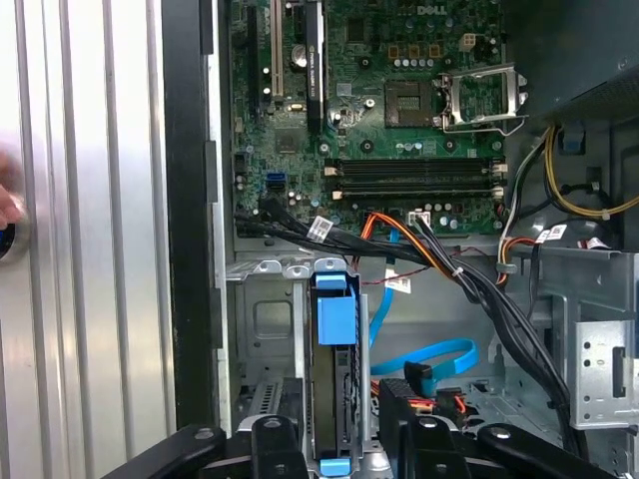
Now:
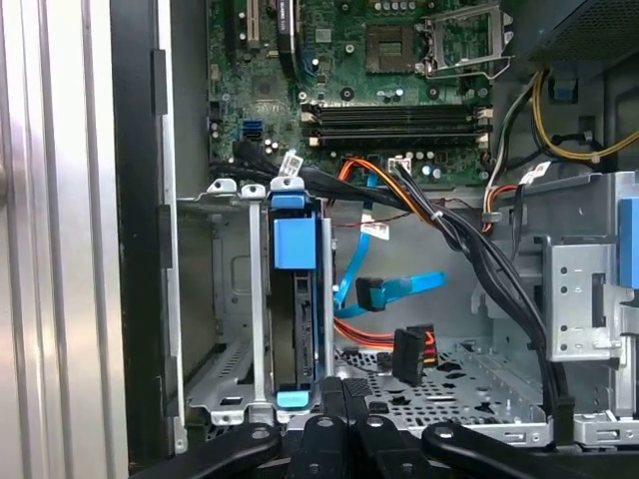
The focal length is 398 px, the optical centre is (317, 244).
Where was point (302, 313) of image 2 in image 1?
[342, 385]
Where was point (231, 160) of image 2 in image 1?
[255, 211]
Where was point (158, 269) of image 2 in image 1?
[209, 350]
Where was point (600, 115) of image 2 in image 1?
[606, 166]
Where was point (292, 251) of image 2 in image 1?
[334, 329]
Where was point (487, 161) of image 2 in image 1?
[502, 212]
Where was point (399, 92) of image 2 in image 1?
[418, 145]
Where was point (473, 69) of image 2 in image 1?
[489, 125]
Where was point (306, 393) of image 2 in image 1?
[347, 461]
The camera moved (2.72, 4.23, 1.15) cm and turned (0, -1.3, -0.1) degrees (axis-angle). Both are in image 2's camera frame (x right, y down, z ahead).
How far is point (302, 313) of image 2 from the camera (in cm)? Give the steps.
Match in image 1: (342, 385)
Lens distortion: small
With the camera's turn undone = (342, 385) rotated by (0, 1.3, 0.1) degrees = (351, 385)
Disparity in y = 385 - 313 = 72 px
Pixels from centre = 385 - 244 = 141 px
Depth = (focal length × move down - pixels from centre × move ahead) / disparity = (398 × 4.23 - 141 × 1.15) / 72 = (1683.54 - 162.15) / 72 = 1521.39 / 72 = 21.1 cm
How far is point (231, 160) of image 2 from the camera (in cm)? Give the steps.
Match in image 1: (255, 211)
Lens distortion: small
With the camera's turn undone = (255, 211) rotated by (0, 1.3, 0.1) degrees = (264, 211)
Disparity in y = 211 - 160 = 51 px
Pixels from centre = 211 - 244 = -33 px
Depth = (focal length × move down - pixels from centre × move ahead) / disparity = (398 × 4.23 - (-33) × 1.15) / 51 = (1683.54 - (-37.95)) / 51 = 1721.49 / 51 = 33.8 cm
